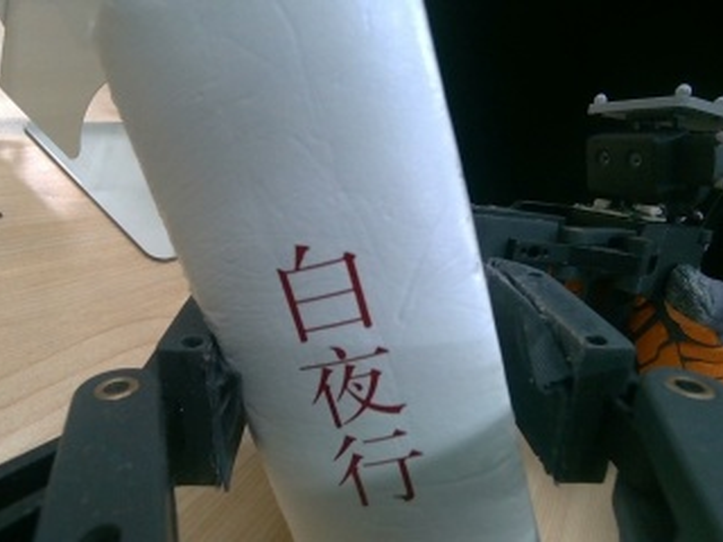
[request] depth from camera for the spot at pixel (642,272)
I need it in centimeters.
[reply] Close to 20.9 centimeters.
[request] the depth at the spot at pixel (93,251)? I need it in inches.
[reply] Approximately 9.5 inches.
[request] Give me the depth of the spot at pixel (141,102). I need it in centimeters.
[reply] The camera is 6.2 centimeters from the spot at pixel (141,102).
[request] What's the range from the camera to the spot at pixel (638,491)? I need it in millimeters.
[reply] 72 millimeters or so.
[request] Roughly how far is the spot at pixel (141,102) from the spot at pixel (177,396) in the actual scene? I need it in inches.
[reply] Looks like 1.7 inches.
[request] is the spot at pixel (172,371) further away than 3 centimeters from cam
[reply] yes
